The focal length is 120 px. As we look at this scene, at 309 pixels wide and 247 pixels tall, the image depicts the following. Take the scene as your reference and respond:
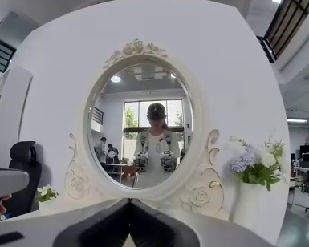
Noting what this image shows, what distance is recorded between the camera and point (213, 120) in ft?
1.40

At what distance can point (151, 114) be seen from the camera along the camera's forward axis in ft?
1.63

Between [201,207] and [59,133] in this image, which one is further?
[59,133]

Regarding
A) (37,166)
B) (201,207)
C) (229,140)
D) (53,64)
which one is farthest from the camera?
(53,64)

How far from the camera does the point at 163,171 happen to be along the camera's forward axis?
0.42 m

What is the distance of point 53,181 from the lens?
20.83 inches

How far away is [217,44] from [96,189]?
0.85 metres

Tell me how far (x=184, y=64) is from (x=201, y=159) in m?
0.38

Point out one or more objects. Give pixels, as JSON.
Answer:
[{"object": "oval mirror", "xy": [144, 128]}]

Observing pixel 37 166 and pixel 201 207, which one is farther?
pixel 37 166

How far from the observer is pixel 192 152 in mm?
403

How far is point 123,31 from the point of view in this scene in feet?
1.96

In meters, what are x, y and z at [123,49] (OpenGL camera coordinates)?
(-0.137, 0.356, -0.534)

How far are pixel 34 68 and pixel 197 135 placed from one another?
64.51 inches

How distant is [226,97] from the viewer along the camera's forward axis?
0.45 metres

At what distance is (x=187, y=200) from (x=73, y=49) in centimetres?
107.0

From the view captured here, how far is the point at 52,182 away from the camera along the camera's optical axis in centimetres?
52.9

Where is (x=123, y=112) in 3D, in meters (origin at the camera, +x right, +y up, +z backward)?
(-0.135, 0.049, -0.517)
